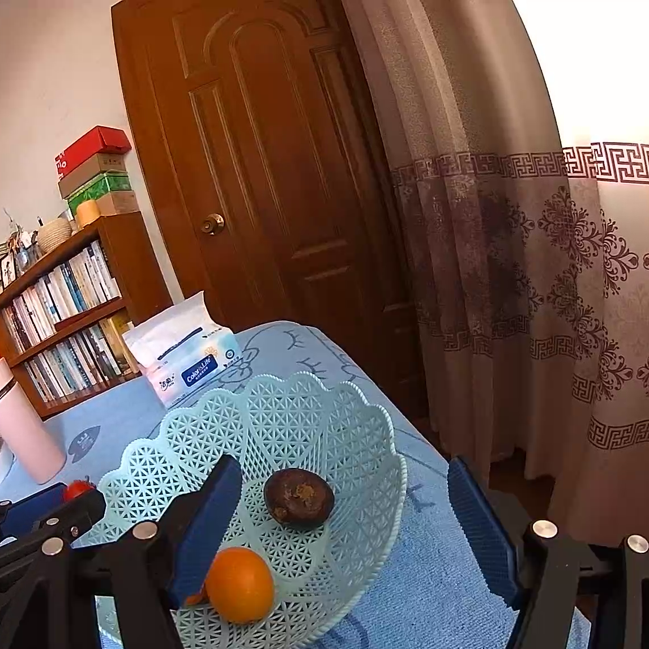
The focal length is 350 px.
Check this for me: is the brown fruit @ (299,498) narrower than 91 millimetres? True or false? true
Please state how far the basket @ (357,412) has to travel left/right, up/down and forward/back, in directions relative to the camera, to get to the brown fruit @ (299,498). 35 millimetres left, 49 millimetres down, 23 millimetres back
